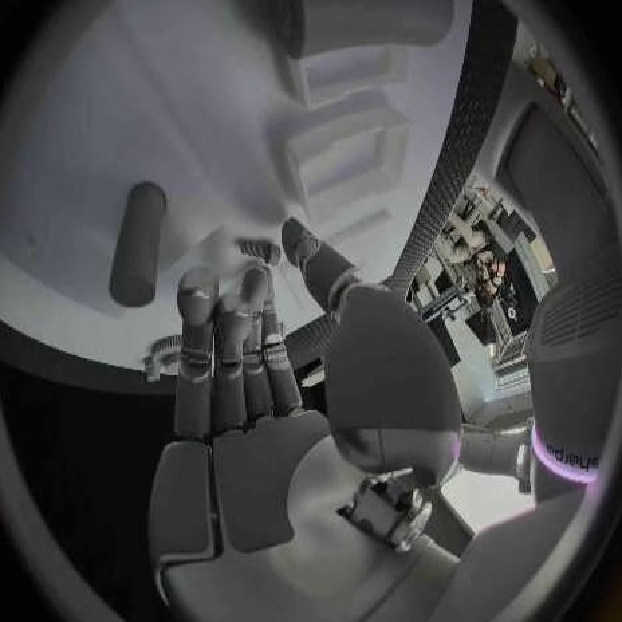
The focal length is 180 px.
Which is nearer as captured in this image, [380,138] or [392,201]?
[380,138]

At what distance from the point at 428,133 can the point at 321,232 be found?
4.30 inches

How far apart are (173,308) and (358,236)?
0.172m

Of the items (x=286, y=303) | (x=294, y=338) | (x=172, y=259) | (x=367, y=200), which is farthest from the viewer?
(x=294, y=338)

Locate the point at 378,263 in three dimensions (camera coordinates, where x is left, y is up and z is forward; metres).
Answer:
(-0.090, 0.050, 0.226)

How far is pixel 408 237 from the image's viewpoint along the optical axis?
0.224 m

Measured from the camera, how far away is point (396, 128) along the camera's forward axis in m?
0.067

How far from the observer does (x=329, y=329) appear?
0.406 metres

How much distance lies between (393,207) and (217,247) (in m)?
0.153

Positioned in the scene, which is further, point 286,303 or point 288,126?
point 286,303

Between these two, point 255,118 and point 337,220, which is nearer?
point 255,118

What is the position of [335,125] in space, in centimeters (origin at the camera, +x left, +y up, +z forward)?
(-1.3, 7.6, 7.3)

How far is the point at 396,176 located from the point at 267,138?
8.1cm

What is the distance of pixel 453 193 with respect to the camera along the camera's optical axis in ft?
0.589

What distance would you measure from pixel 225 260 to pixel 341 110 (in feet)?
0.348

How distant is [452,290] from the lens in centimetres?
97.5

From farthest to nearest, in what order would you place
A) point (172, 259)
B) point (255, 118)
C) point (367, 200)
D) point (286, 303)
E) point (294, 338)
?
1. point (294, 338)
2. point (286, 303)
3. point (367, 200)
4. point (172, 259)
5. point (255, 118)

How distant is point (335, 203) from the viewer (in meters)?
0.104

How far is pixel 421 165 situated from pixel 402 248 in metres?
0.119

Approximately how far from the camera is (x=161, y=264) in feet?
0.267

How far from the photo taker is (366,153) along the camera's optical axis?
0.313 feet

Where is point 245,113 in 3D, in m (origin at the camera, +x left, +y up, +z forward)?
(0.028, 0.069, 0.057)

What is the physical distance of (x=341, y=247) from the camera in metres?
0.157
